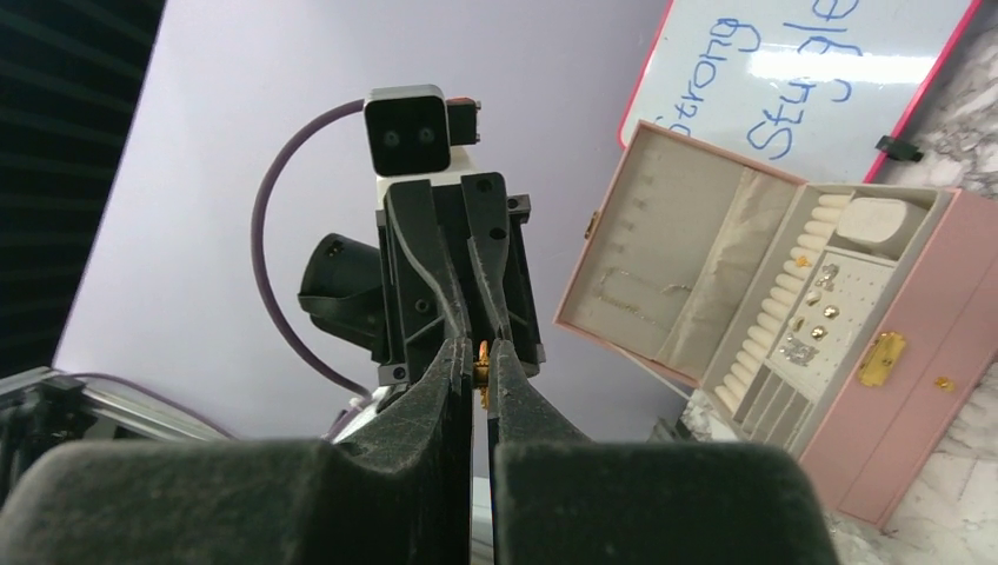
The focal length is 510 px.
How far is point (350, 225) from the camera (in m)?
0.755
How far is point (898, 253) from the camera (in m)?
0.349
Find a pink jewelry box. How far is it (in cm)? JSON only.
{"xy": [798, 294], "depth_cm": 42.9}
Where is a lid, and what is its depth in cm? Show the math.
Location: (684, 226)
Endpoints: (627, 351), (722, 150)
Span in the image = √((722 - 627)² + (351 - 150)²) = 222 px
Real span ≈ 22.7 cm
Distance from the camera = focal length · real span / span in the image = 510 · 22.7 / 222 = 52.1 cm
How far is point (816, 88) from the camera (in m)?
0.513
